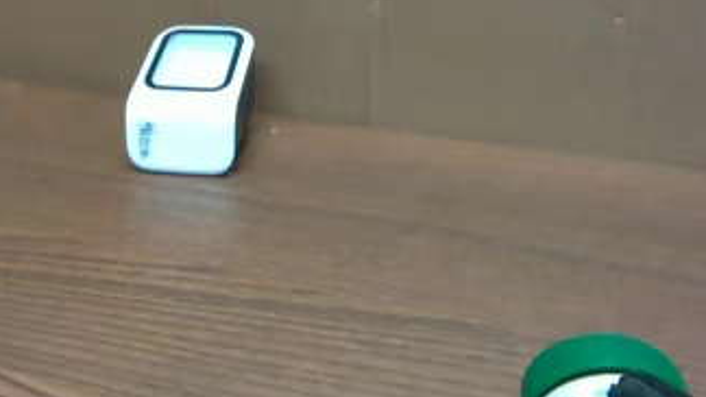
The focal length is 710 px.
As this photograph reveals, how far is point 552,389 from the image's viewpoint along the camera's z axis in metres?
0.294

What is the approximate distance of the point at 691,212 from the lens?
1.744 feet

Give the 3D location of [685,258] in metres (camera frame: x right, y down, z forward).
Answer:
(0.209, 0.037, 0.479)

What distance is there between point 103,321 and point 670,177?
437 mm

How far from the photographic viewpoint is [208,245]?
46.8 centimetres

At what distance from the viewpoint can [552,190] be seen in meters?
0.555

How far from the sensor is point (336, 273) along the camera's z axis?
44.7 cm

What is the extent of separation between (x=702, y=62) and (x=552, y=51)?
0.106 m

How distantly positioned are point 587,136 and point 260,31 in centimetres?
29.8

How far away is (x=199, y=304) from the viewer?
1.357 feet

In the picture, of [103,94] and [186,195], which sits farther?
[103,94]

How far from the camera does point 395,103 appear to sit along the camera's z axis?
639 mm

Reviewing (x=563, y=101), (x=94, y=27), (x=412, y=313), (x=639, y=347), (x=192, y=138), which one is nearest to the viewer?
(x=639, y=347)

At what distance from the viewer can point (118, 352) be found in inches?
14.73

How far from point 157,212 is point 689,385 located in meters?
0.341

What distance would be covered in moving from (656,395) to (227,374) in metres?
0.300

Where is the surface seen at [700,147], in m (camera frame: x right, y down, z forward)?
(0.269, -0.041, 0.584)

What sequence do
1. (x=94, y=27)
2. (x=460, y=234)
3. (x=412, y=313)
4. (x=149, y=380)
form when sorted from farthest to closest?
(x=94, y=27)
(x=460, y=234)
(x=412, y=313)
(x=149, y=380)

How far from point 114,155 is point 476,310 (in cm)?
33.1

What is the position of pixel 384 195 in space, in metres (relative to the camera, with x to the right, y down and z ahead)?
(0.022, -0.003, 0.539)

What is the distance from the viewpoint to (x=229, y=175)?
22.03 inches

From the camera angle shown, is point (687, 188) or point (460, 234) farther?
point (687, 188)

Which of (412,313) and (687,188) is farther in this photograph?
(687,188)
